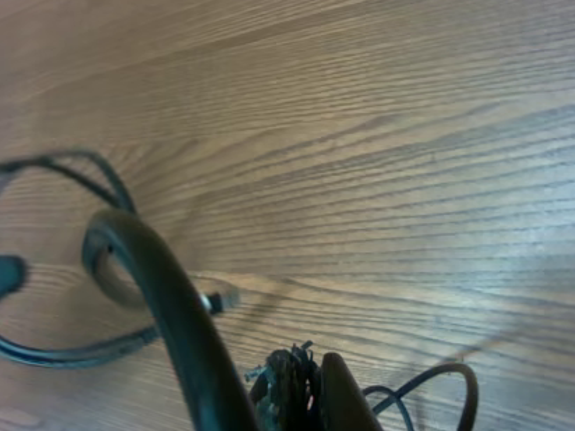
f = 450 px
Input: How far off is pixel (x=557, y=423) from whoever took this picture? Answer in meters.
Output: around 0.247 m
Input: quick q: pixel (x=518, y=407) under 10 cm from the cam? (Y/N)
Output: N
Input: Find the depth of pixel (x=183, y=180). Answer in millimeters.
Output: around 422 mm
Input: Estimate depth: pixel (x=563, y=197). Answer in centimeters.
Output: around 25.7 cm
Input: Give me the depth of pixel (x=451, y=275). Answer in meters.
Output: around 0.287 m
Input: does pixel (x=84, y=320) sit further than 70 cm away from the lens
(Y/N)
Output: N
